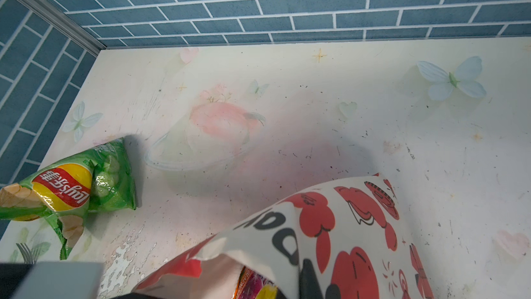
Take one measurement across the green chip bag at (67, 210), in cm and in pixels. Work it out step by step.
Real span: about 12.5 cm
Edges: (46, 167), (80, 236)
Span in pixels = sqrt((80 - 46)^2 + (236 - 167)^2) = 77 px
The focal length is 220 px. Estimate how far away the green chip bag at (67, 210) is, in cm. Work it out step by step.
Distance = focal length * real span / span in pixels = 220 * 12.5 / 77 = 35.7 cm
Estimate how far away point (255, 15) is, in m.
0.460
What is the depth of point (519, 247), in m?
0.290
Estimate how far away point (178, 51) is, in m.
0.547
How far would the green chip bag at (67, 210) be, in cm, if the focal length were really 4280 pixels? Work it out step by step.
Distance = focal length * real span / span in pixels = 4280 * 12.5 / 77 = 694.8 cm
